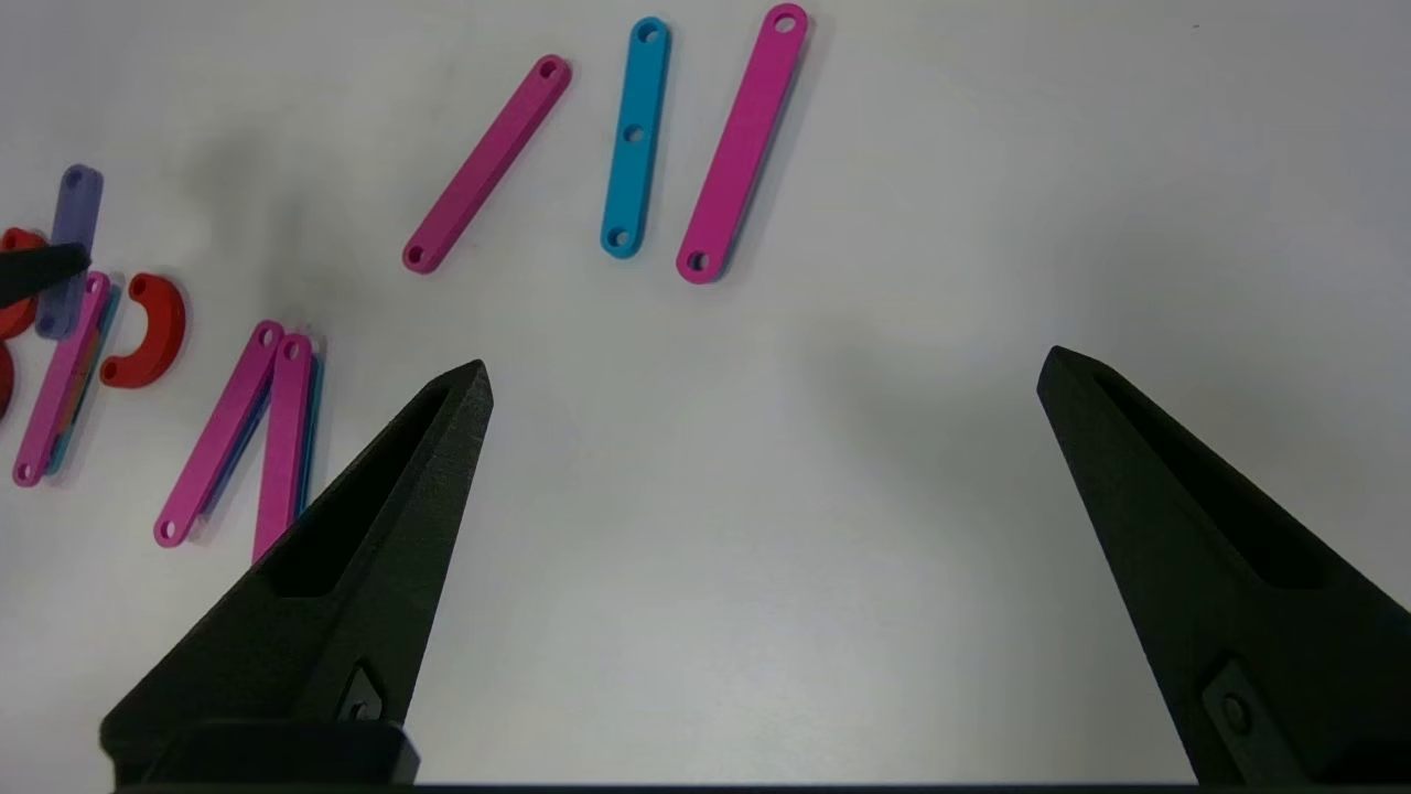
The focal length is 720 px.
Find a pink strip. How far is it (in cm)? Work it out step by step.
Pixel: (541, 89)
Opposite edges: (411, 269), (562, 59)
Span in pixels = sqrt((562 - 411)**2 + (269 - 59)**2) = 259 px
Actual span ~ 12.8 cm
Distance = focal length * actual span / span in pixels = 720 * 12.8 / 259 = 35.6 cm
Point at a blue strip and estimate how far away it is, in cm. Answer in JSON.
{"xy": [648, 45], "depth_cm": 33.7}
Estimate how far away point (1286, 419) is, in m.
0.248
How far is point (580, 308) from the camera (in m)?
0.334
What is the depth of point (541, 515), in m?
0.322
